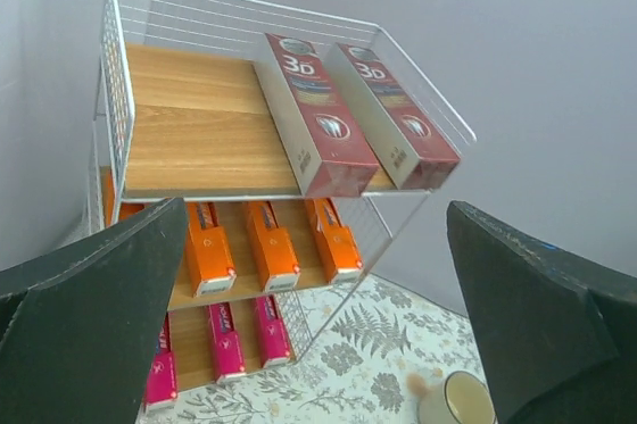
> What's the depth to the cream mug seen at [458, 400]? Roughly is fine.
0.68 metres
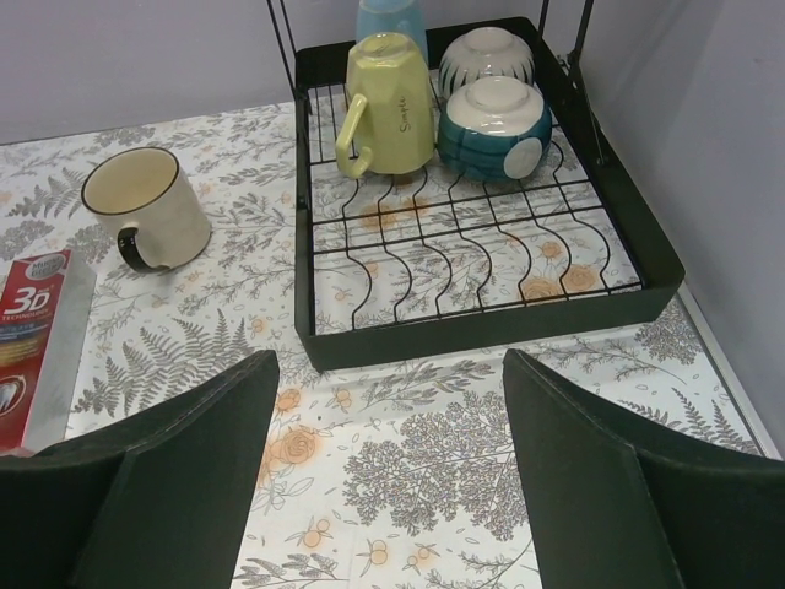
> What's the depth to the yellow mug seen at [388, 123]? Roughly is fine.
0.45 metres
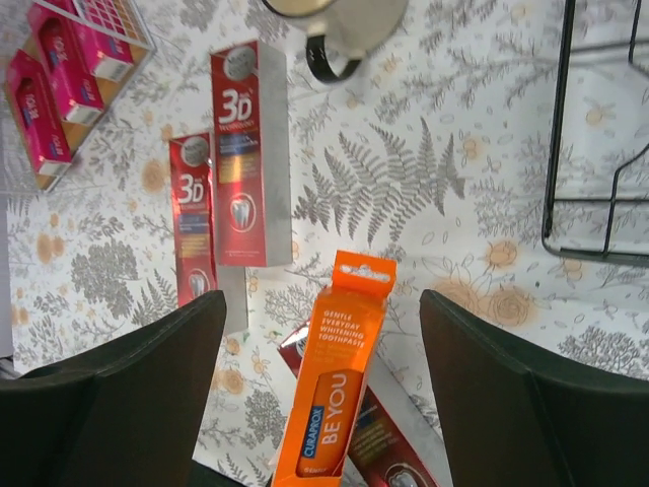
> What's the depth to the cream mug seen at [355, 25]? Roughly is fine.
0.28 metres
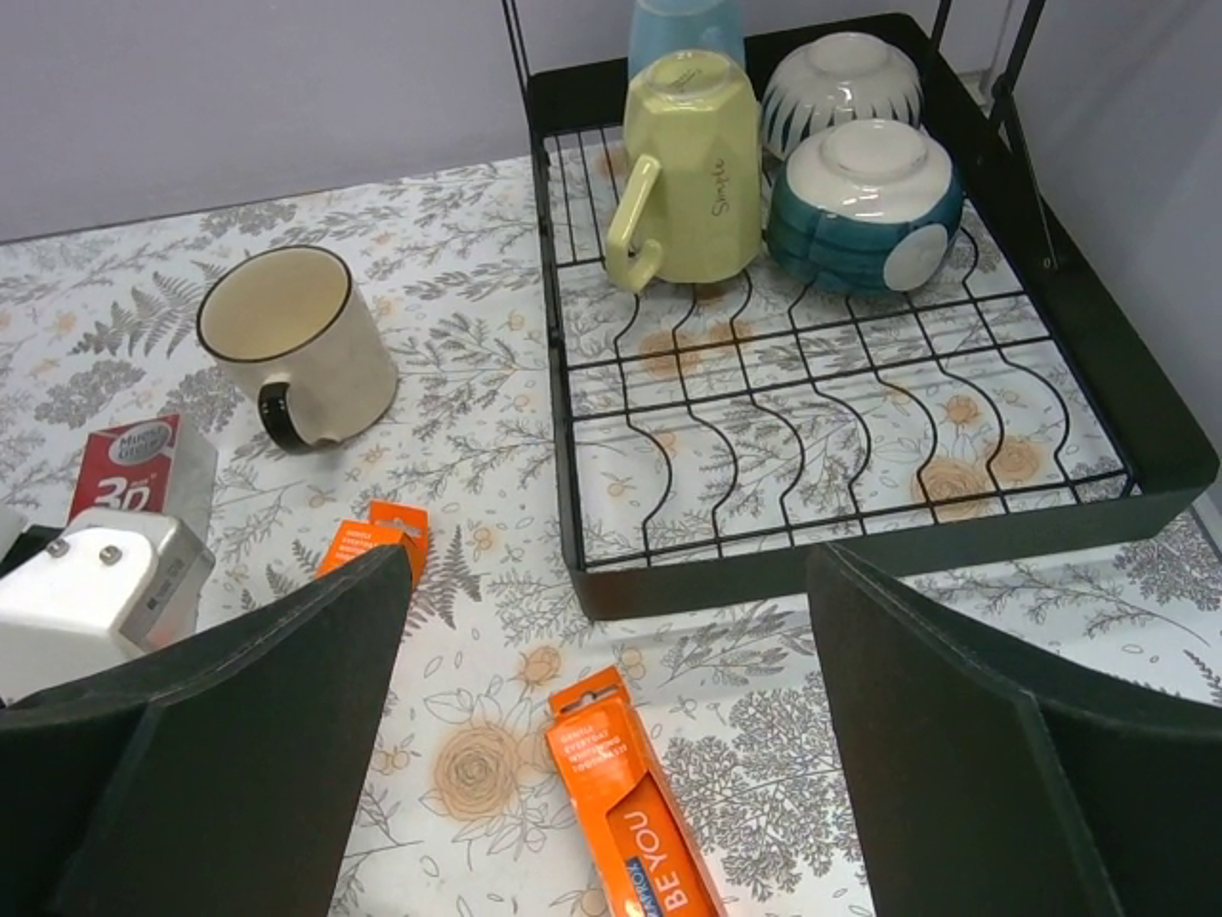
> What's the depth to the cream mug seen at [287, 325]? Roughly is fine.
0.45 metres
